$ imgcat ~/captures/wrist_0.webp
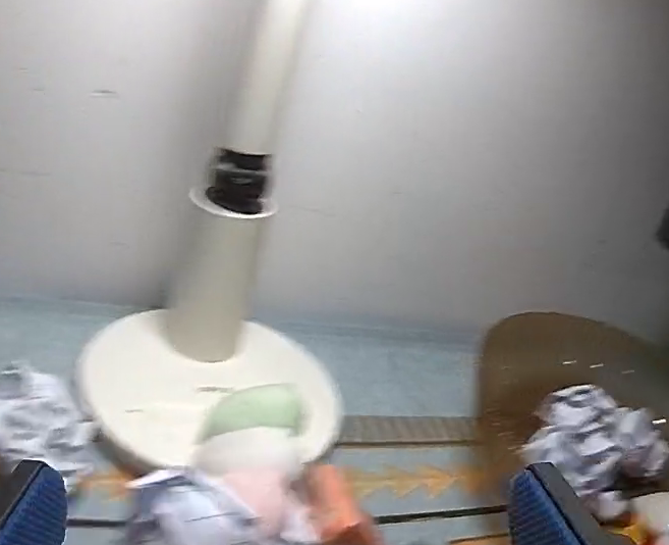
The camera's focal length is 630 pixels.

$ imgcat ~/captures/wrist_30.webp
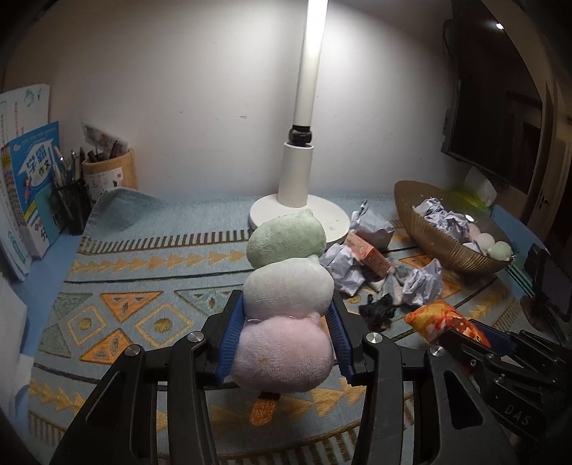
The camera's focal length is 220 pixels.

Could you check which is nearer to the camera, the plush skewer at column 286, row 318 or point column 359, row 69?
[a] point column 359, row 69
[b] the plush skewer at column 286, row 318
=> b
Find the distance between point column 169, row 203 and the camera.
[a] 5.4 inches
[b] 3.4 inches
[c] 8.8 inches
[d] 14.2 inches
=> d
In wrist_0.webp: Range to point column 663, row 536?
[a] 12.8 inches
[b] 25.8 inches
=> a
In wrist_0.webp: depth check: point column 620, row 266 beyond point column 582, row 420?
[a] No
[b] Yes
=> b
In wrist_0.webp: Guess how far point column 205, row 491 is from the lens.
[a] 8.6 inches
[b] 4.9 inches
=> a
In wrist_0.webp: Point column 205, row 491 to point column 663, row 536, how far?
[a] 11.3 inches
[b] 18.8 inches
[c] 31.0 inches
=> a
